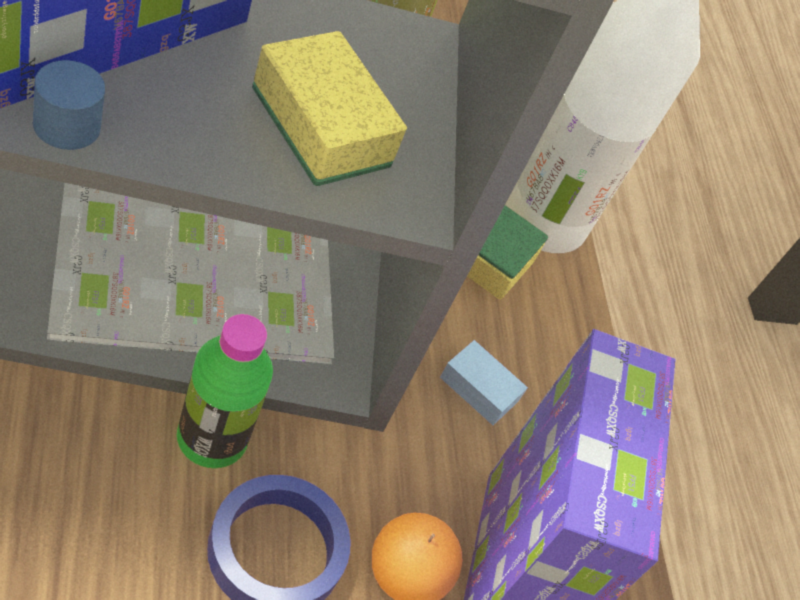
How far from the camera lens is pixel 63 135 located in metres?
0.71

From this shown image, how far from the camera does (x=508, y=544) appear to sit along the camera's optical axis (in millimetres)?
803

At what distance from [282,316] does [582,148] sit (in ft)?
0.97

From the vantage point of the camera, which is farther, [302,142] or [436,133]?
[436,133]

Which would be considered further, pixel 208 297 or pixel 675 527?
pixel 675 527

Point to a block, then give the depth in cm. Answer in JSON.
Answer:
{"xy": [483, 382], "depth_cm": 97.3}

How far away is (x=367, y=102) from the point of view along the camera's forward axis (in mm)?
764

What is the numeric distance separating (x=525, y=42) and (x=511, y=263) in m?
0.37

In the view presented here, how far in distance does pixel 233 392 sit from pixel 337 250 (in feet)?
0.81

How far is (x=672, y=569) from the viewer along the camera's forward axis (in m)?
2.05

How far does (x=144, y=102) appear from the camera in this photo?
76.4 cm

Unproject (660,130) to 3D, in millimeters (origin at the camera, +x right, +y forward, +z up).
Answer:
(609, 2752, 396)

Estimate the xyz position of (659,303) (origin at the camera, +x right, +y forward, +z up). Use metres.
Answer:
(0.534, 2.422, -0.007)

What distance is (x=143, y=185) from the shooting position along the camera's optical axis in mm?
728

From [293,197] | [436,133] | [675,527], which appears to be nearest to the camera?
[293,197]

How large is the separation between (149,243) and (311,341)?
0.15 meters

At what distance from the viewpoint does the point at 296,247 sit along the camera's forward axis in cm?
99.7

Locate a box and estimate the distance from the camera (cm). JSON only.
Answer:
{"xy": [580, 482], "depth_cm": 71.0}

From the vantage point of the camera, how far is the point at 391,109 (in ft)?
2.51
